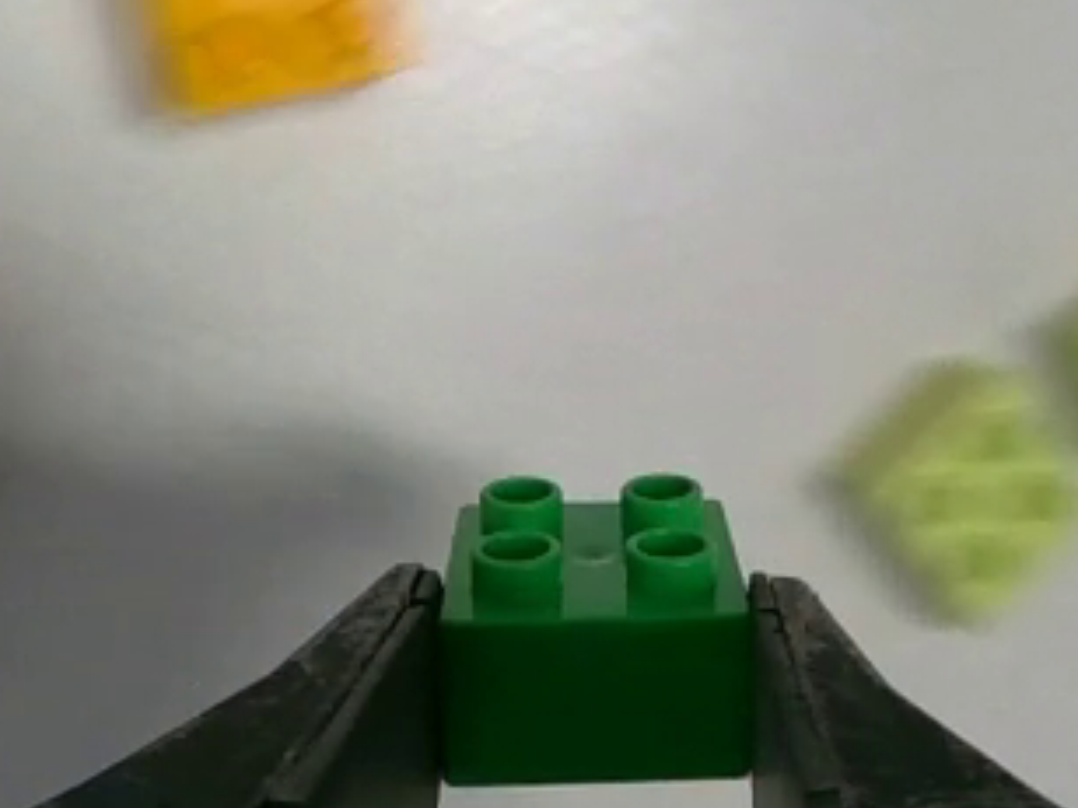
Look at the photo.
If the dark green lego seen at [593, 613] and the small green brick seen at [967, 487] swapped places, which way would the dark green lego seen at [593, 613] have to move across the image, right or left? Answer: right
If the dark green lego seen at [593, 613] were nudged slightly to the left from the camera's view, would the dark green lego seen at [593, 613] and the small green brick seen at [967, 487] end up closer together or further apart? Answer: further apart
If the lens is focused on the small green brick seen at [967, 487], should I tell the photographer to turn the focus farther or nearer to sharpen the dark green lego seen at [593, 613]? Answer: nearer
